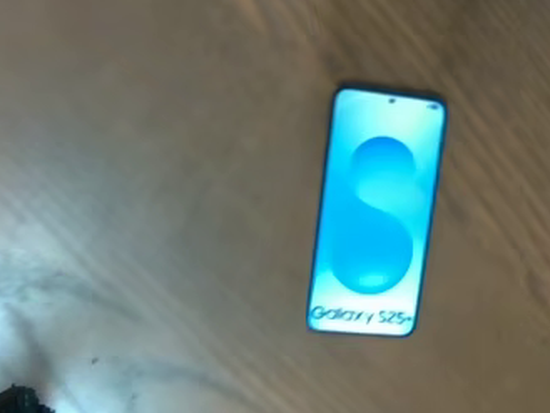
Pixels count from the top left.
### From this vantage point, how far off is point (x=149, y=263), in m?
About 0.339 meters from the camera.

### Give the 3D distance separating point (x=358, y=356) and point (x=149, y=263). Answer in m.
The distance is about 0.151 meters.

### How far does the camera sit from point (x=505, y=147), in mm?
The camera is 361 millimeters from point (x=505, y=147).

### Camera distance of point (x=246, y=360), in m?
Looks like 0.353 meters.

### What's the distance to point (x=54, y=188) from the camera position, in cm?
Looks like 32.8 centimeters.

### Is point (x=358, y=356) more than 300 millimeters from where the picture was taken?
yes

